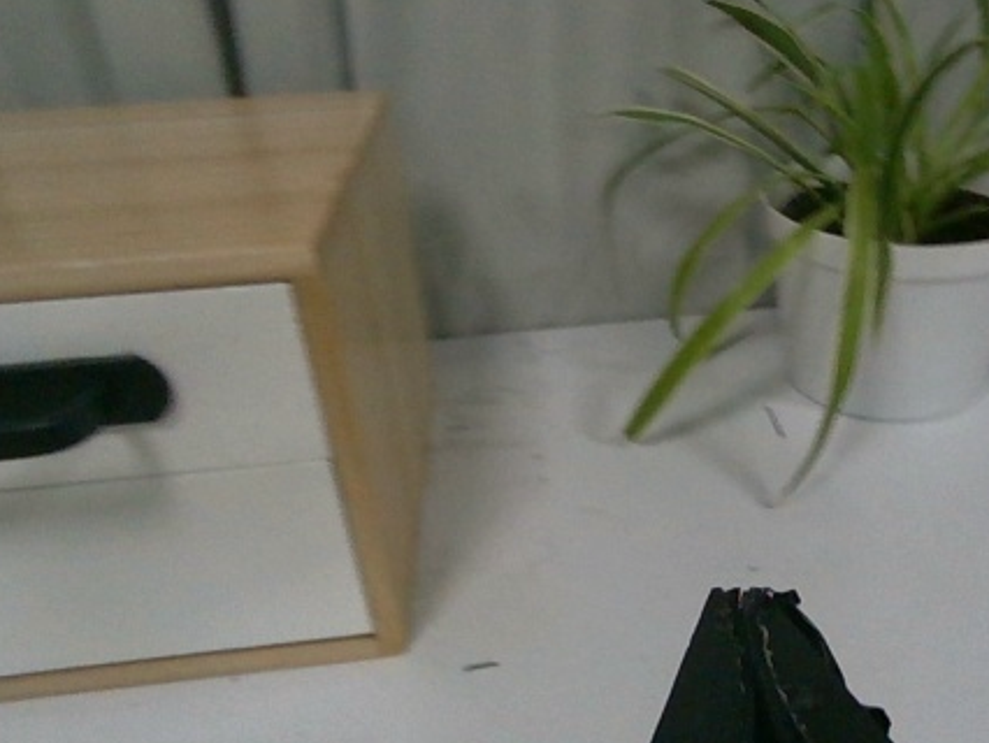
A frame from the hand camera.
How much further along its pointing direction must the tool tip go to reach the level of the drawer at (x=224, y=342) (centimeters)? 23.7 cm
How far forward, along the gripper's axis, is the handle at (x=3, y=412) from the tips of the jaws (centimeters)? 20.4 cm
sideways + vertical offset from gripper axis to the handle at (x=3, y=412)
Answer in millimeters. Left 230 mm; down 98 mm
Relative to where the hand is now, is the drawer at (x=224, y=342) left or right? Left
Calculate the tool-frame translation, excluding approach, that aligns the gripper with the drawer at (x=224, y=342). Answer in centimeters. Left 16.1 cm; down 8.7 cm
